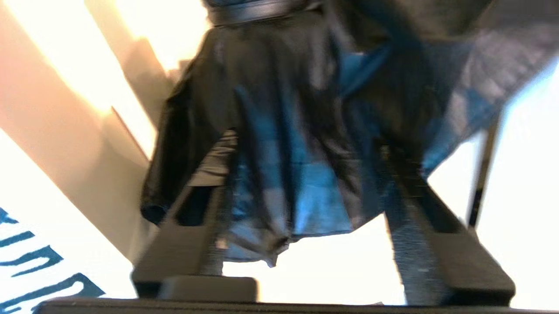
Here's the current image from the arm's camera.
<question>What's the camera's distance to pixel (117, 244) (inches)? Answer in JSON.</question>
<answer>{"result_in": 4.2}</answer>
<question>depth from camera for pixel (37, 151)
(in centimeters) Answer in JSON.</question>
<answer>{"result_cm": 9.2}</answer>
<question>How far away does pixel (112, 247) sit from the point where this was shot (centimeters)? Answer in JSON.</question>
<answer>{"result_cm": 10.3}</answer>
